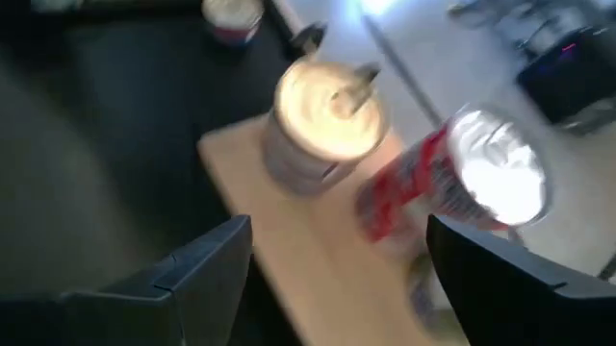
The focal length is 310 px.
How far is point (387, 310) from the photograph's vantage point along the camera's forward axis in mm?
275

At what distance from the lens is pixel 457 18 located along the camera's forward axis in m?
2.40

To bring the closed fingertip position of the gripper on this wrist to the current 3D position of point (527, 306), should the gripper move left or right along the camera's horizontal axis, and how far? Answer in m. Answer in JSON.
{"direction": "right", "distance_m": 0.033}

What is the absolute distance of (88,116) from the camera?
0.41 metres

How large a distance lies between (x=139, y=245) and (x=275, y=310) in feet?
0.59

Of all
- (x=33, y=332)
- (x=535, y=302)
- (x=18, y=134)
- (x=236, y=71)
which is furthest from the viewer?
(x=236, y=71)

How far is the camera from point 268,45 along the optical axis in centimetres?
56.9

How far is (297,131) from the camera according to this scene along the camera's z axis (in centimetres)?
20.6

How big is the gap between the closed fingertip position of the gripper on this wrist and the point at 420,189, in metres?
0.12

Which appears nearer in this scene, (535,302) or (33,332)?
(33,332)

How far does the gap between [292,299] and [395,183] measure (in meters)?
0.12

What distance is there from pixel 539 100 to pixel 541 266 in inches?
107.08

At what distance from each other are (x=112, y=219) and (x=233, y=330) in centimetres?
19.2

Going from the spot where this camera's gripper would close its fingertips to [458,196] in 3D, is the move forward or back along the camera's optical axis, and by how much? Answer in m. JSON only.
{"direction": "forward", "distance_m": 0.082}

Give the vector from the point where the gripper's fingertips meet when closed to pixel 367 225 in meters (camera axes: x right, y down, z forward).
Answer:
(0.036, 0.026, 0.159)

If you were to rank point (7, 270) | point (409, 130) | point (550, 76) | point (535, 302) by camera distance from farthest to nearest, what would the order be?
point (550, 76) → point (409, 130) → point (7, 270) → point (535, 302)

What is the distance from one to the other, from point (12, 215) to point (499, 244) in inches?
17.72

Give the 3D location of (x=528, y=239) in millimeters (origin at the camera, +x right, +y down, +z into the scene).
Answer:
(1203, 368, 1717)

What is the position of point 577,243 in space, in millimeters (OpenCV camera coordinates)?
(1580, 417, 1835)

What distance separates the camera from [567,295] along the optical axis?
5.6cm

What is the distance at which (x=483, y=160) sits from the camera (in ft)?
0.64

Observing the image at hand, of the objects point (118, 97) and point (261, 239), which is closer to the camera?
point (261, 239)

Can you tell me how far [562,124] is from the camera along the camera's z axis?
7.328ft

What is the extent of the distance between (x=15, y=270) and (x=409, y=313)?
1.280 feet

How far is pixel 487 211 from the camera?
0.610 ft

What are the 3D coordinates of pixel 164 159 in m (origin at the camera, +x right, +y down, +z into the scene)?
(-0.198, -0.020, 0.414)
